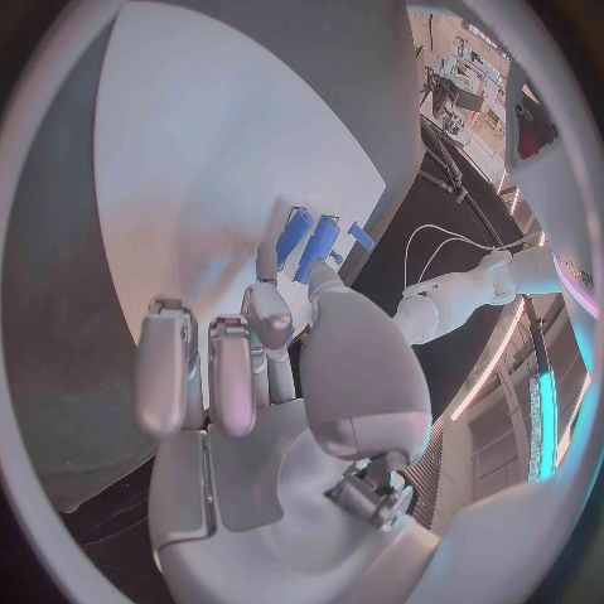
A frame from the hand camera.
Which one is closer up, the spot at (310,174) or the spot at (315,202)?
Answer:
the spot at (310,174)
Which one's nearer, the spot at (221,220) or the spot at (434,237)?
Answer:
the spot at (221,220)
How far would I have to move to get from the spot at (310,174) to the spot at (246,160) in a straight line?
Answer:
about 6.5 cm
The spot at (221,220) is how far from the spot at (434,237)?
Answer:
about 80.3 cm
